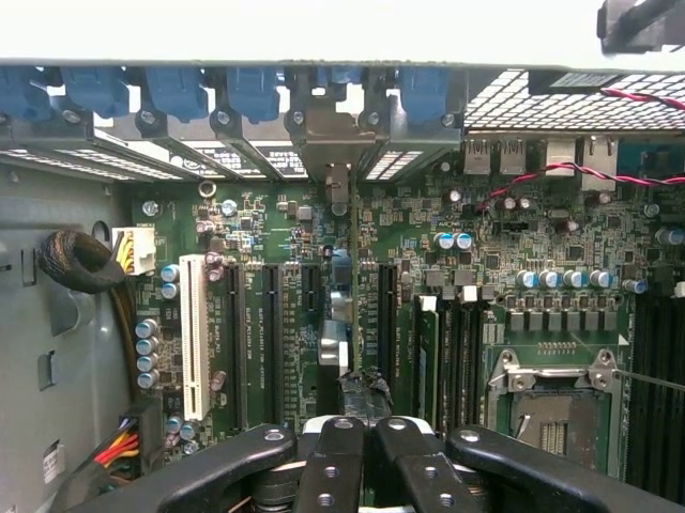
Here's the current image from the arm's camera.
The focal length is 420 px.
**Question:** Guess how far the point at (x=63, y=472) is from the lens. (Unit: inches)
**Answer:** 7.0 inches.

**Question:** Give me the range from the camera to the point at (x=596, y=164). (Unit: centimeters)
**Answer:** 19.7 centimeters.

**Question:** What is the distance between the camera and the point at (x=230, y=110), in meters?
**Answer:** 0.112 meters.

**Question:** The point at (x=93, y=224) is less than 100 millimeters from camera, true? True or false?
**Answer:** False.

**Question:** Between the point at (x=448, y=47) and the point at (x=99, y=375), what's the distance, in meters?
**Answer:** 0.212 meters.

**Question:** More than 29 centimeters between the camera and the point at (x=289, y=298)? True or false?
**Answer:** False.

